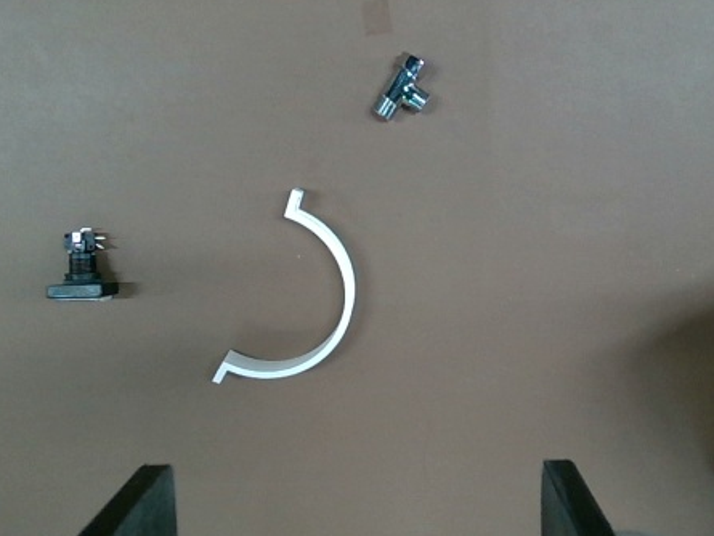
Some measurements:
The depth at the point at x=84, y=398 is 62.5 cm.
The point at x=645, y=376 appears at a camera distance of 58.7 cm.
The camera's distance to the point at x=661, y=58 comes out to 52.7 cm.
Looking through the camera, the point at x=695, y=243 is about 55.8 cm away.
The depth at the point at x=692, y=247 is 55.9 cm.
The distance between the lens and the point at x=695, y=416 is 59.2 cm.
